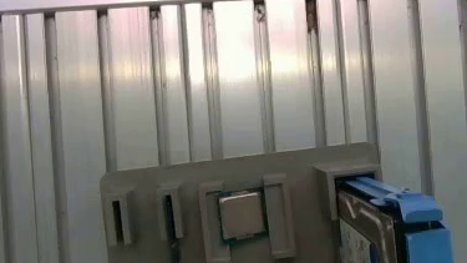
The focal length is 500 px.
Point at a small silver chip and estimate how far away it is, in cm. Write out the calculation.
Position in the image: (240, 207)
Endpoints: (238, 193), (244, 238)
Span in pixels = sqrt((244 - 238)^2 + (238 - 193)^2) = 45 px
Actual span ≈ 3.3 cm
Depth = focal length * actual span / span in pixels = 500 * 3.3 / 45 = 36.7 cm
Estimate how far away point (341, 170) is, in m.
0.336
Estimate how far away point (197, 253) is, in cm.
36.4
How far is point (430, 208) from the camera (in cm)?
21.4
